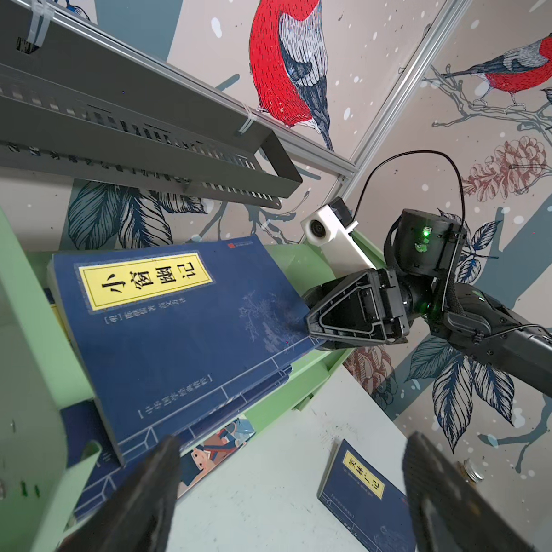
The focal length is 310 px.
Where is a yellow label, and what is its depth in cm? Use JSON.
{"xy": [134, 280], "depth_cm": 23.1}
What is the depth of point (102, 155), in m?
0.277
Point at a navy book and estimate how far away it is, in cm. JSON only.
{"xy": [358, 495], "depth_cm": 57.3}
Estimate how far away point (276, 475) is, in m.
0.532
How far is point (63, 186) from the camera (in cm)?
43.6
